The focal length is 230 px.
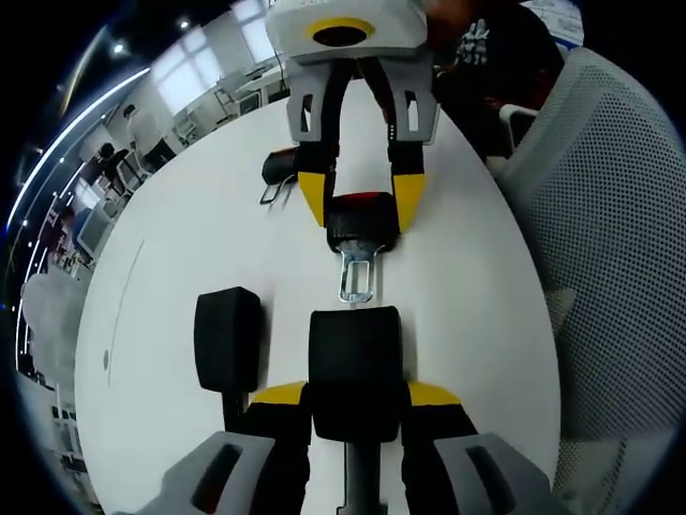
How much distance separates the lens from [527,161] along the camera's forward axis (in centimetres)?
14.3

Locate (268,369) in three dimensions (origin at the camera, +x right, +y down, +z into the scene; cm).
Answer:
(-5.9, 6.9, 14.3)

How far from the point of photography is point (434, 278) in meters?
0.15

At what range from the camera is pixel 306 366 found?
0.458 ft

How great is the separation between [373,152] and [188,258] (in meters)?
0.25

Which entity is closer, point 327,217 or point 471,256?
point 471,256

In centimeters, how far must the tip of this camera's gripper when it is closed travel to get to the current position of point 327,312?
4.1

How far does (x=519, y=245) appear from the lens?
0.14m

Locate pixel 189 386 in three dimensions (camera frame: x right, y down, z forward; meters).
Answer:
(-0.147, 0.104, 0.147)

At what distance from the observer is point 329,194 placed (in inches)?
6.50

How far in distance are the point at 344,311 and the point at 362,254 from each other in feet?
0.16

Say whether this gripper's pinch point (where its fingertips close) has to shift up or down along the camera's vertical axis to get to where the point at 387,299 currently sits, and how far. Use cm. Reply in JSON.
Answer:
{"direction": "up", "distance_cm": 4.0}

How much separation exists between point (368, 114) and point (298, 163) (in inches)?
8.67

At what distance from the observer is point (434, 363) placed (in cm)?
12.3

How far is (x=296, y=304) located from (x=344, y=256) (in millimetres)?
49

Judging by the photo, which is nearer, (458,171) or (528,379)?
(528,379)

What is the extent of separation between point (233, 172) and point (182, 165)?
311 millimetres

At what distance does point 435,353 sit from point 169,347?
246 millimetres

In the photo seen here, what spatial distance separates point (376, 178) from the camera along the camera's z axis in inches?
8.10

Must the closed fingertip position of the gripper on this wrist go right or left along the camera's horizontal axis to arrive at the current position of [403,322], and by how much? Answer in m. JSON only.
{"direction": "right", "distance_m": 0.030}

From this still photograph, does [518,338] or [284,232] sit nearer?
[518,338]

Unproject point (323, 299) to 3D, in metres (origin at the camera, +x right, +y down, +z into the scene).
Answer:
(-0.020, 0.020, 0.159)

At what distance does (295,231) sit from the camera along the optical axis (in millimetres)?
196

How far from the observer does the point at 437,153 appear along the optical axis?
20.8cm

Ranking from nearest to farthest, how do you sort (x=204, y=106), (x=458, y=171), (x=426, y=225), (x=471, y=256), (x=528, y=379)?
(x=528, y=379) → (x=471, y=256) → (x=426, y=225) → (x=458, y=171) → (x=204, y=106)

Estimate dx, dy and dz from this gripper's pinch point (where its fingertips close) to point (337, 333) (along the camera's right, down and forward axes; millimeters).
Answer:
(-11, -26, 3)

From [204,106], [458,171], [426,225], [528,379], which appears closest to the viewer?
[528,379]
